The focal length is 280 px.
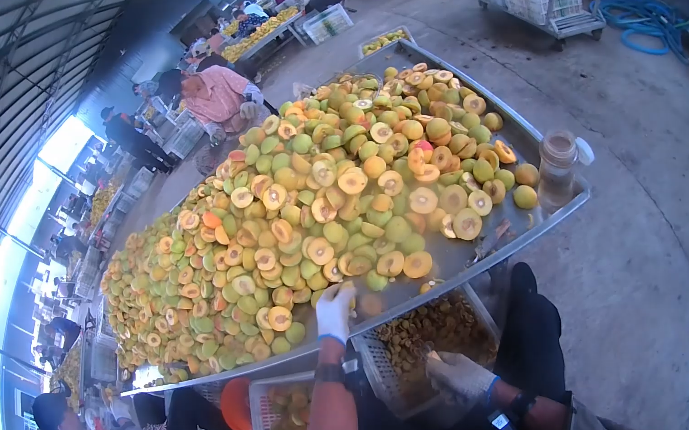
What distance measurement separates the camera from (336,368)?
0.45m

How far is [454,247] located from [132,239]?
1.46 meters

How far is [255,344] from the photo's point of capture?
28.62 inches

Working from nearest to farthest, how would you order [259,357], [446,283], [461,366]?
[461,366], [446,283], [259,357]

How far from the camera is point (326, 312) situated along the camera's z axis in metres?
0.56

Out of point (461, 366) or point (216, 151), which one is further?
point (216, 151)

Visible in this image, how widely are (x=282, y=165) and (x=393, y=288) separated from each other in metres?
0.45

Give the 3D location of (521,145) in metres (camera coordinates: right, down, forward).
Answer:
(0.515, -0.206, 0.675)

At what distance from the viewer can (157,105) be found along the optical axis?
441.9 centimetres

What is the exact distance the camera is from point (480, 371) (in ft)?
1.29

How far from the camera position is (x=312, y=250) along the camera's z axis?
0.70 meters

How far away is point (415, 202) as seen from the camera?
660mm

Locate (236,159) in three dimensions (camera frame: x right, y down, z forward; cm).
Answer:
(-31.1, -16.5, 76.2)

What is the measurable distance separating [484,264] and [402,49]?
45.16 inches

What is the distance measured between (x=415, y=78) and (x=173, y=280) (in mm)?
1136

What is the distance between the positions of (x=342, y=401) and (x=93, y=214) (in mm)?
5969

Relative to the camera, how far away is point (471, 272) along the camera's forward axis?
1.688 ft

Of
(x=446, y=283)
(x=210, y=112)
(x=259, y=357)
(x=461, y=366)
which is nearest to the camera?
(x=461, y=366)

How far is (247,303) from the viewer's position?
70.6cm

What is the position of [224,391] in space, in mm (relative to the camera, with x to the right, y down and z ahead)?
(-500, 740, 923)

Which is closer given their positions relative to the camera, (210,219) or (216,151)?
(210,219)

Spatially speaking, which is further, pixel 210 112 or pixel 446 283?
pixel 210 112

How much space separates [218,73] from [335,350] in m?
1.57
